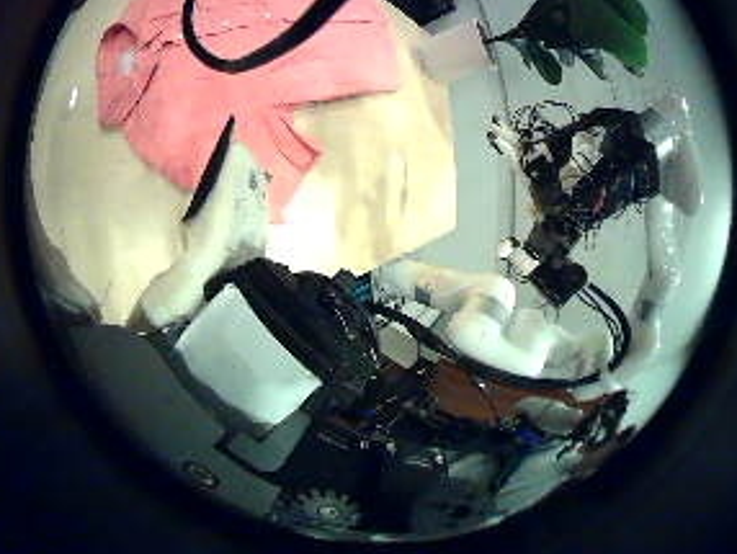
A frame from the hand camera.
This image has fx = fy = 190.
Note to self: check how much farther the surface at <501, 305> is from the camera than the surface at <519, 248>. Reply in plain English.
In this image, the surface at <501, 305> is behind the surface at <519, 248> by roughly 11.2 cm.
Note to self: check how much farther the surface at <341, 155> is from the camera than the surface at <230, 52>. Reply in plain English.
In this image, the surface at <341, 155> is behind the surface at <230, 52> by roughly 20.1 cm.
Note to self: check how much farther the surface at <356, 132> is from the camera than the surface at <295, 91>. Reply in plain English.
In this image, the surface at <356, 132> is behind the surface at <295, 91> by roughly 11.5 cm.
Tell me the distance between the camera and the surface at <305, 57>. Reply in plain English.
The surface at <305, 57> lies at roughly 17.0 cm from the camera.
